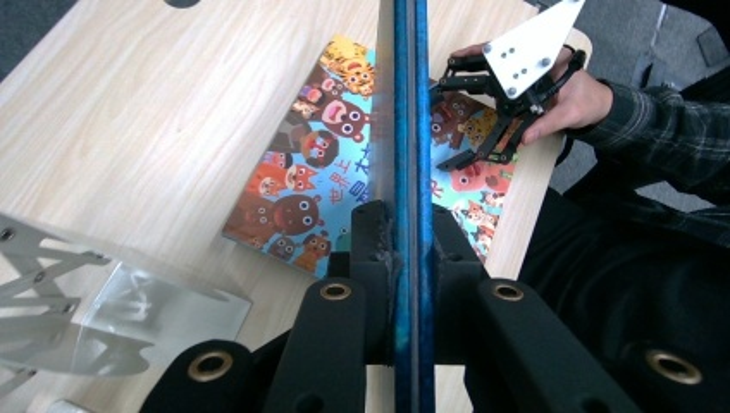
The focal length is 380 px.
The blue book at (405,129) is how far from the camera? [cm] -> 9 cm.
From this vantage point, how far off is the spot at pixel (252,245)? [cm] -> 36 cm.
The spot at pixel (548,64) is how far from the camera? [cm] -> 30 cm.
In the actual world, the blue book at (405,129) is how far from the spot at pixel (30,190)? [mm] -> 450 mm.
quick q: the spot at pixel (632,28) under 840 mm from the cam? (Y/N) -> N.
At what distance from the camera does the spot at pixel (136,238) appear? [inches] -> 15 in.
